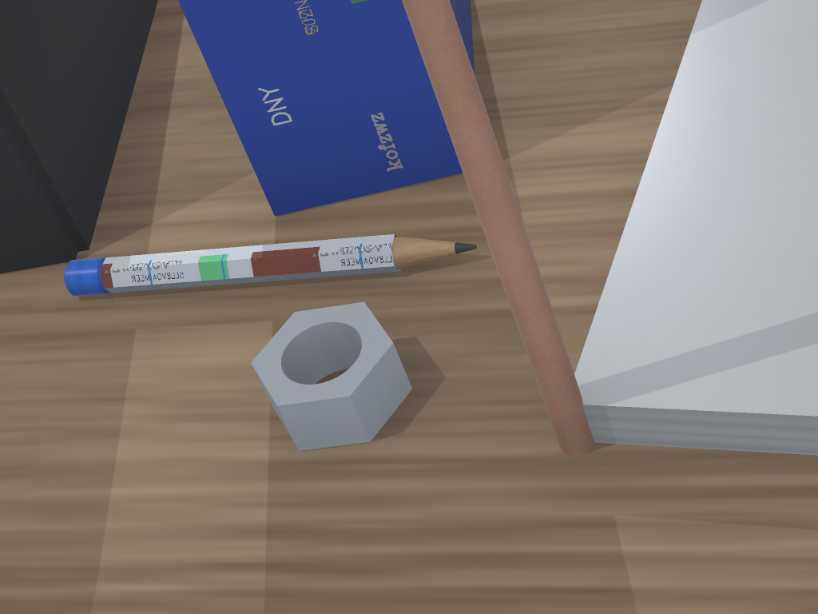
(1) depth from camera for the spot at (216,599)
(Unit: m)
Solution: The spot at (216,599) has a depth from the camera of 0.456 meters.
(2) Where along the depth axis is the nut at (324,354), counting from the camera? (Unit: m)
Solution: The nut at (324,354) sits 0.495 meters from the camera.
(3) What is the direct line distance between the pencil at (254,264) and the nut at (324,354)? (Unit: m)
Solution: Going straight from the pencil at (254,264) to the nut at (324,354) covers 0.044 meters.
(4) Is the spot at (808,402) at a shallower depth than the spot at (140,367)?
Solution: Yes
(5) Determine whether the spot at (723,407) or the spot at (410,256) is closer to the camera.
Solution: The spot at (723,407) and the spot at (410,256) differ in depth, and the closer of them is the spot at (723,407).
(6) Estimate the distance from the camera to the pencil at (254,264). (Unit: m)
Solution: In camera coordinates, the pencil at (254,264) has a depth of 0.526 meters.
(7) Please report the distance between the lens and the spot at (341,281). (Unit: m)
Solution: The camera sees the spot at (341,281) at a depth of 0.523 meters.
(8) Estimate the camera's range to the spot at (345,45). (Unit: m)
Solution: Looking through the camera, the spot at (345,45) is about 0.510 meters away.
